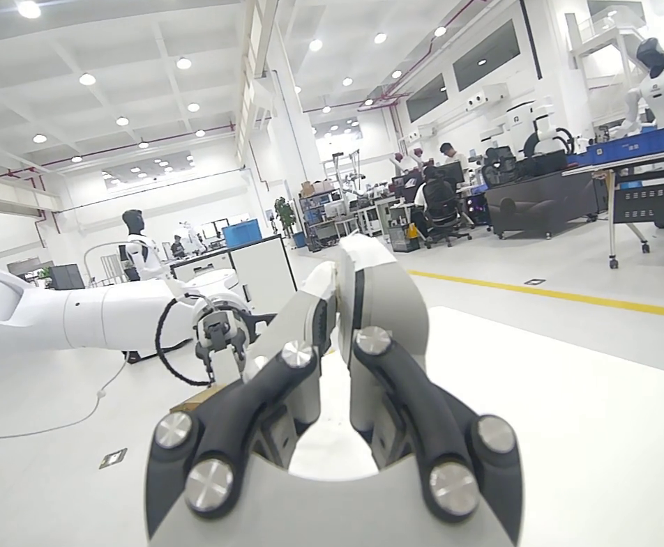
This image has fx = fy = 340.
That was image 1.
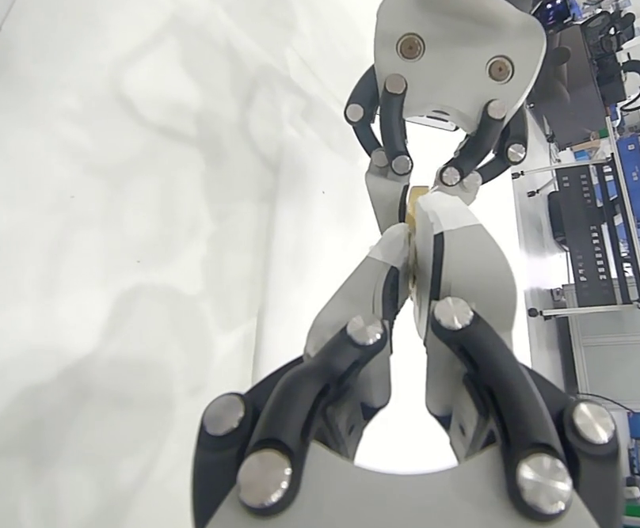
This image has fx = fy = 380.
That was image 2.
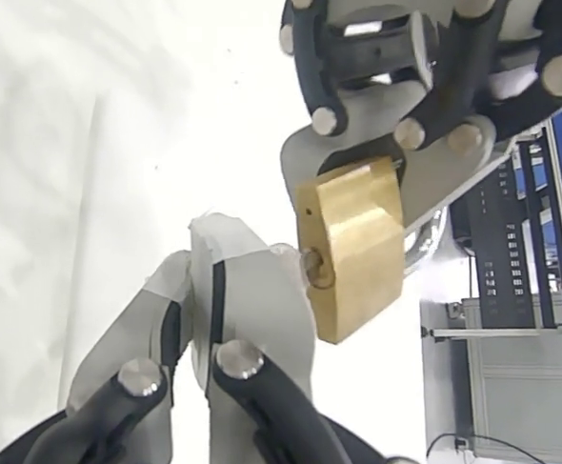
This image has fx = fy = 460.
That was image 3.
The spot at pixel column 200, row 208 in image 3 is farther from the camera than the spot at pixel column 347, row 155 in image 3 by 0.11 meters.
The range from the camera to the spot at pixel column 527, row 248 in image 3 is 2.94 meters.
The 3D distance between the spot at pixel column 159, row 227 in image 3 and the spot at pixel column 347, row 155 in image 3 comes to 0.12 meters.
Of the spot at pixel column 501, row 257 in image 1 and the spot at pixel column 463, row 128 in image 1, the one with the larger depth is the spot at pixel column 463, row 128 in image 1.
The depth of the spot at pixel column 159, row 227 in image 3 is 0.23 meters.
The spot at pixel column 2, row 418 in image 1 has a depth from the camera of 2.63 meters.
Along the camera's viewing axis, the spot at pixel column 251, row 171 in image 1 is 7.22 meters out.
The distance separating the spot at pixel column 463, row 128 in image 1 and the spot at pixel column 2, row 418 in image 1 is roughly 8.11 meters.
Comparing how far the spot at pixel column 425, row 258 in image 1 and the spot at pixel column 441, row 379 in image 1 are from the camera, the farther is the spot at pixel column 425, row 258 in image 1.
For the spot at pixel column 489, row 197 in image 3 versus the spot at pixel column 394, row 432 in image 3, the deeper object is the spot at pixel column 489, row 197 in image 3.
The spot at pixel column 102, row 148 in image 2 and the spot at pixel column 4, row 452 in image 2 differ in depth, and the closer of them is the spot at pixel column 4, row 452 in image 2.
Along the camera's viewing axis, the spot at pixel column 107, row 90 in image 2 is 0.19 meters out.
